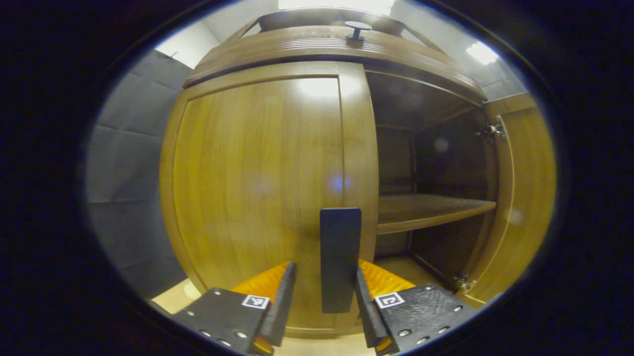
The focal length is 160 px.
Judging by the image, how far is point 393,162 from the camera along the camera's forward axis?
0.52 meters

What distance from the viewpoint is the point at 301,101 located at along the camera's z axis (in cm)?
16.2

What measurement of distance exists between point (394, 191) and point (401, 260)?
32.2 cm

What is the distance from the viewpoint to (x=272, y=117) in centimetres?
16.3

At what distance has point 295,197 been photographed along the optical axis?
16.2 cm

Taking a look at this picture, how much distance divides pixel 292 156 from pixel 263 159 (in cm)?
3.2

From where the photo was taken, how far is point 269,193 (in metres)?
0.16

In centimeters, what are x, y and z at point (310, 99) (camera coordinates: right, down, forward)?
(-0.7, -10.7, 16.1)

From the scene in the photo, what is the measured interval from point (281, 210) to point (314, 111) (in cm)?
12.9

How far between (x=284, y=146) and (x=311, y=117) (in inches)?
1.88

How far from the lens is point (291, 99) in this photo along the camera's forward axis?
0.531 feet

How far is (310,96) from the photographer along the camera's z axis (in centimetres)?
16.1

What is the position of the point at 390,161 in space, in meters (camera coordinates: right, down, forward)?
(0.264, -0.078, 0.522)

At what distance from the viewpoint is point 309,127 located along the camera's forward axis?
0.16 m

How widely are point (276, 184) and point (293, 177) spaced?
0.77 inches

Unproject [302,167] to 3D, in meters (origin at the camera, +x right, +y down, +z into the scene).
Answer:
(-0.015, -0.016, 0.163)

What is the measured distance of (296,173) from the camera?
163 millimetres
